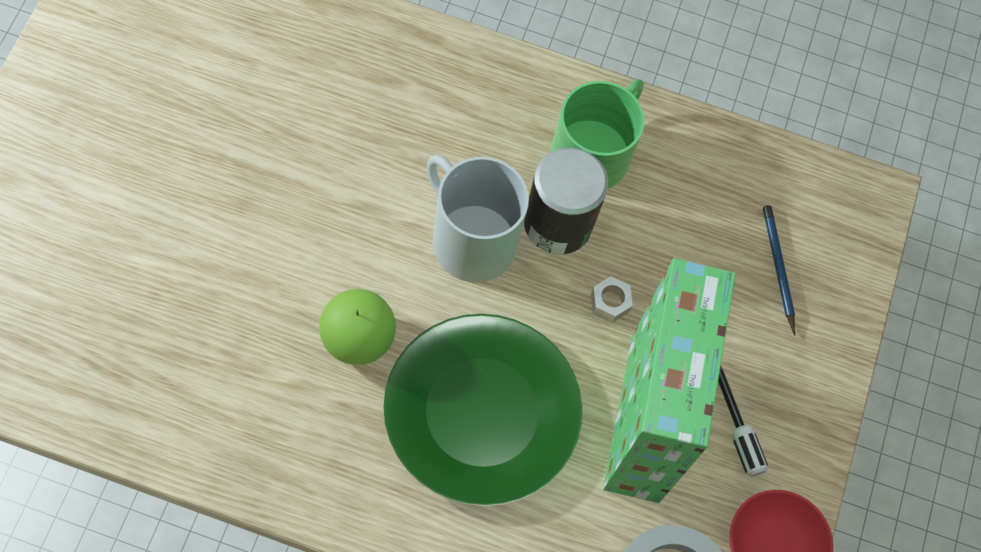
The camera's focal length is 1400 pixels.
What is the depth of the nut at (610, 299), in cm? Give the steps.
Physical size ≈ 4.4 cm
Edge pixels: (592, 290), (630, 309)
Size in the image = √((630 - 592)² + (309 - 290)²) = 42 px
Depth = focal length × physical size / size in the image = 1400 × 4.4 / 42 = 146.7 cm
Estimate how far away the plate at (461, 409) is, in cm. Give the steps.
Physical size ≈ 19.7 cm
Edge pixels: (383, 409), (581, 409)
Size in the image = 581 - 383 = 198 px
Depth = focal length × physical size / size in the image = 1400 × 19.7 / 198 = 139.3 cm
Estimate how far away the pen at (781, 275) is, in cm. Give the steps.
Physical size ≈ 14.6 cm
Edge pixels: (766, 205), (794, 334)
Size in the image = √((794 - 766)² + (334 - 205)²) = 132 px
Depth = focal length × physical size / size in the image = 1400 × 14.6 / 132 = 154.8 cm
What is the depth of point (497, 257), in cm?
140.7
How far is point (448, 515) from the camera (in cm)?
136.3
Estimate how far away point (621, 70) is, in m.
2.476
